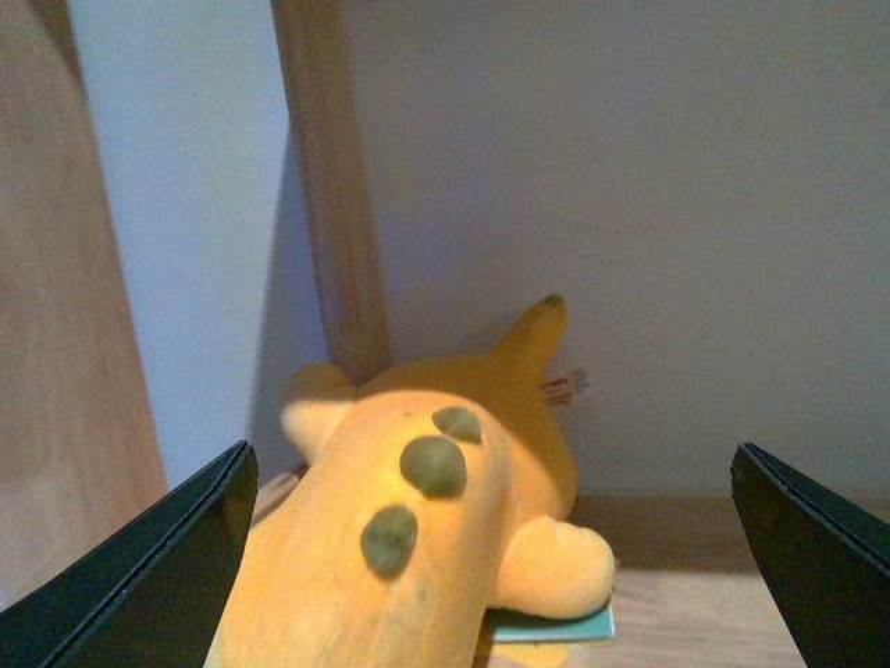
If the robot picked up the orange-yellow plush toy at 419,529, it would carry it to the wooden shelf board at 696,613 by moving it to the right in the frame.
Camera depth of the wooden shelf board at 696,613 relative to the orange-yellow plush toy at 419,529: farther.
